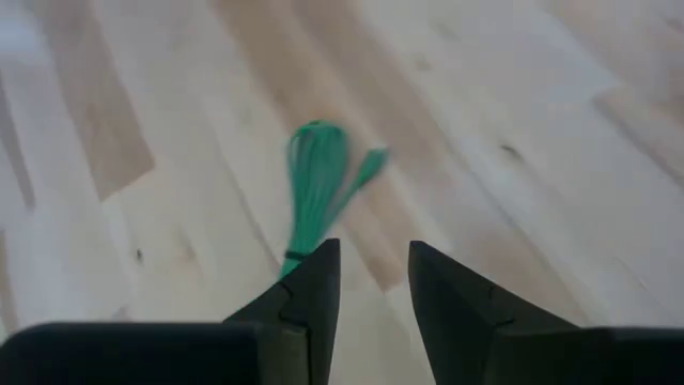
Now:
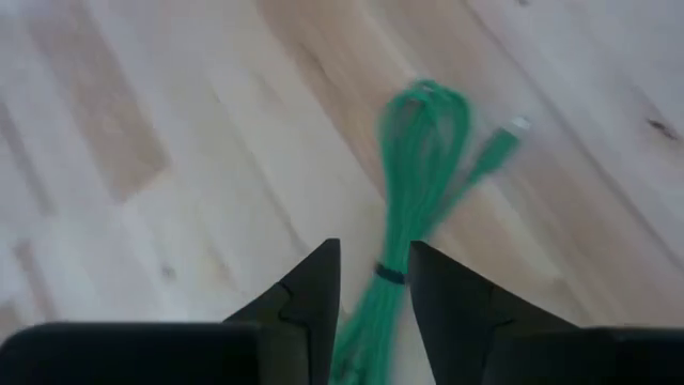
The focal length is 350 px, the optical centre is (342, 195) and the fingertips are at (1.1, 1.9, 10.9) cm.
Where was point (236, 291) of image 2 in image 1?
[201, 274]
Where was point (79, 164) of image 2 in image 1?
[71, 164]
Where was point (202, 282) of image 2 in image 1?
[169, 265]
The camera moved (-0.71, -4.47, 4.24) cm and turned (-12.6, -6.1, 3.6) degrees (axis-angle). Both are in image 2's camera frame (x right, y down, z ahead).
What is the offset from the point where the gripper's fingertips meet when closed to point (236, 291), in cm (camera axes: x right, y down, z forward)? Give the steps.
Same point in image 1: (201, 274)
Lens distortion: small
Without the rotation = (201, 274) rotated by (12.6, 6.1, -3.6) degrees = (248, 201)
Shift in y = 201 - 291 = -90 px
Pixels from centre = 201 - 195 = 6 px
Depth = (focal length × move down - pixels from centre × move ahead) / shift = (350 × (-4.47) - 6 × 4.24) / (-90) = (-1564.5 - 25.44) / (-90) = -1589.94 / (-90) = 17.7 cm
Right of the camera = (x - centre x) × depth / focal length = (236 - 342) × 17.7 / 350 = -5.4 cm
Down from the camera = (y - centre y) × depth / focal length = (291 - 195) × 17.7 / 350 = 4.9 cm
From the fingertips = (right, down, depth) - fingertips = (-5.4, 4.9, 17.7) - (1.1, 1.9, 10.9) = (-6.5, 3.0, 6.8) cm
Between the fingers? no
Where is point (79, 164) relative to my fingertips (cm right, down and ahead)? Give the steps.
Same point in image 1: (71, 164)
Lens distortion: small
Without the rotation = (71, 164) rotated by (12.6, 6.1, -3.6) degrees = (114, 105)
Shift in y = 105 - 164 = -59 px
Pixels from centre = 105 - 195 = -90 px
Depth = (focal length × move down - pixels from centre × move ahead) / shift = (350 × (-4.47) - (-90) × 4.24) / (-59) = (-1564.5 - (-381.6)) / (-59) = -1182.9 / (-59) = 20.0 cm
Right of the camera ≈ -15.2 cm
Down from the camera ≈ -1.8 cm
From the fingertips = (right, down, depth) - fingertips = (-15.2, -1.8, 20.0) - (1.1, 1.9, 10.9) = (-16.3, -3.7, 9.1) cm
Between the fingers? no
